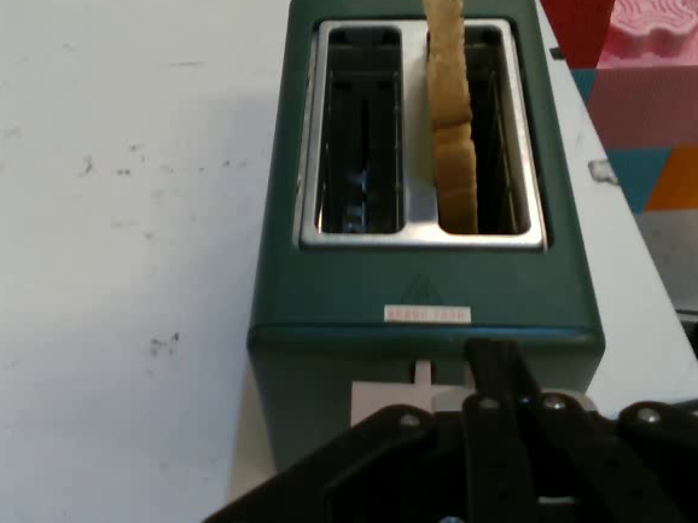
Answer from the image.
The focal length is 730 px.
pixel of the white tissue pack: No white tissue pack visible.
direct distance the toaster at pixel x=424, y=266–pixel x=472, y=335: 33 millimetres.
